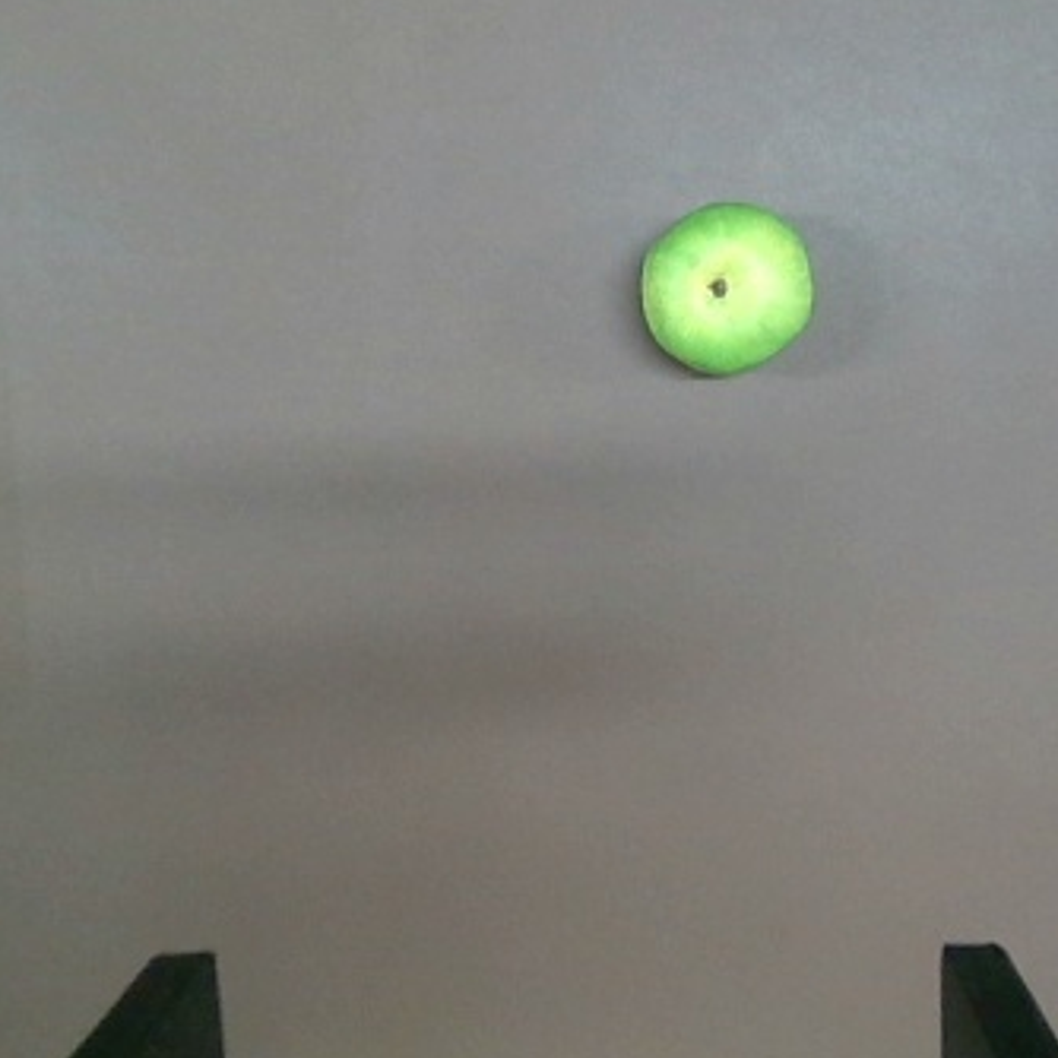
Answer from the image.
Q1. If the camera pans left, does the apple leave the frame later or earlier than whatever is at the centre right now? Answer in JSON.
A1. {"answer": "earlier"}

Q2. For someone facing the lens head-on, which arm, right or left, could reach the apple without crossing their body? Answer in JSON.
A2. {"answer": "left"}

